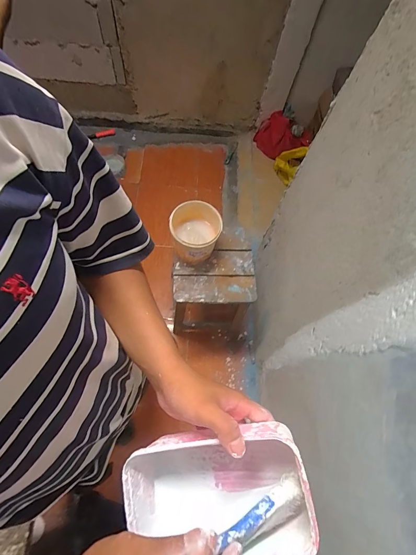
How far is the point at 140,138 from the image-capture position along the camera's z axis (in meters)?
1.86

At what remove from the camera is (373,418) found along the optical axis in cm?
59.5

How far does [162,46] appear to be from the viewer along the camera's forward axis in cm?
138.9

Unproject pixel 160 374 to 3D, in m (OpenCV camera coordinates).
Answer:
(-0.055, 0.114, 0.351)

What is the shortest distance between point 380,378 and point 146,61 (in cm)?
166.0

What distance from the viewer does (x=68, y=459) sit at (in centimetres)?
36.3

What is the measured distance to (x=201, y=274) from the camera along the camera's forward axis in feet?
3.50

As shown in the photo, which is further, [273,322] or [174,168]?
[174,168]

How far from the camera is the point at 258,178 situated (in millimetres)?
1794

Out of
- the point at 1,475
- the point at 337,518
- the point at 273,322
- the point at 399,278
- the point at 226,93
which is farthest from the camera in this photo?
the point at 226,93

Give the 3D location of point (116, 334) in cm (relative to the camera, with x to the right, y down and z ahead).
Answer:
(-11.9, 7.5, 39.2)

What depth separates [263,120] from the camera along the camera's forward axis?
176.7 centimetres

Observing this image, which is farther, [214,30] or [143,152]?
[143,152]

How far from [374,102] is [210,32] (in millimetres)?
1024

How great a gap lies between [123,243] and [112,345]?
5.12 inches

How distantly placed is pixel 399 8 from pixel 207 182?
125.1 centimetres

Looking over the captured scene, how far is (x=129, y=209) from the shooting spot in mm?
362

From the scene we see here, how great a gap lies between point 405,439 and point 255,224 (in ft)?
4.27

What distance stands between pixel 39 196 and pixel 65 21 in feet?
5.08

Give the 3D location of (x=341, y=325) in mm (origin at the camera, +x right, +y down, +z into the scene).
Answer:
(321, 115, 720)

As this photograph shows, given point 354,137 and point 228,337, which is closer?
point 354,137

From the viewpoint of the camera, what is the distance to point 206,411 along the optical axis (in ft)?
1.00

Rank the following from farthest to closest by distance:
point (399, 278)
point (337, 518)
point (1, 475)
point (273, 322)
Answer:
point (273, 322)
point (337, 518)
point (399, 278)
point (1, 475)
